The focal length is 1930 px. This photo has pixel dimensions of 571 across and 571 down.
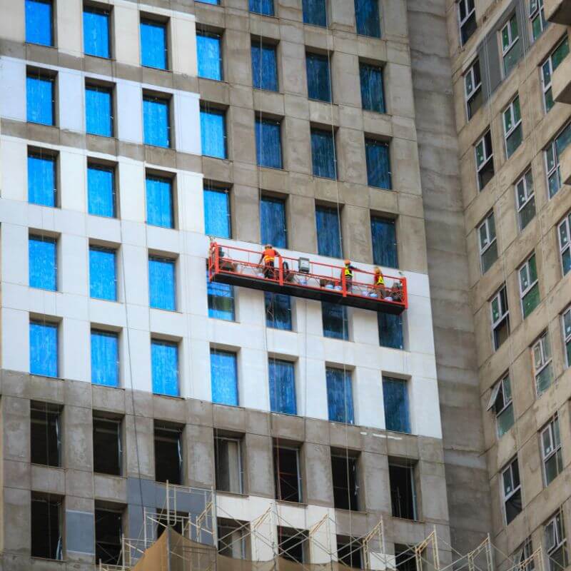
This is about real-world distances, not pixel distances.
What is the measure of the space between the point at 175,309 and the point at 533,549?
1717cm

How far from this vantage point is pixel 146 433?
245 ft

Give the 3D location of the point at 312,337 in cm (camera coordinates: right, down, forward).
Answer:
(114, 217, 7981)

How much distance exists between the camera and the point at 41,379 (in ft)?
242

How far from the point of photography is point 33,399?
73.2m

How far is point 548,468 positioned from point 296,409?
1044 centimetres

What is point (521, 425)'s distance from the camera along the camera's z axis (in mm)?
78125

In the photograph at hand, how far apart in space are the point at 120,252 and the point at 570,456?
19698mm

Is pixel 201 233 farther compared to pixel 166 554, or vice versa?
pixel 201 233

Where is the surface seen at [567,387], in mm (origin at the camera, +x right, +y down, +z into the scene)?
(10945, 3943, 74812)

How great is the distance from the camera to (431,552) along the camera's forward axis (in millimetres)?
77375

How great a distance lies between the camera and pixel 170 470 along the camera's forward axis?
2960 inches

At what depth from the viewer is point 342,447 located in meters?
78.1

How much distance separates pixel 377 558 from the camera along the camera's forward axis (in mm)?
75812

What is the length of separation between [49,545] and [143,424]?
20.5 ft

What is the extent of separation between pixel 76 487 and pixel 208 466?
560 centimetres

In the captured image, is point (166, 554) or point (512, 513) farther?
point (512, 513)

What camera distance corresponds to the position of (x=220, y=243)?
7994 cm

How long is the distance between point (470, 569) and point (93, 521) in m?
14.8

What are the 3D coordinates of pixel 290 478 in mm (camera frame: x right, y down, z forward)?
(185, 7704, 77000)
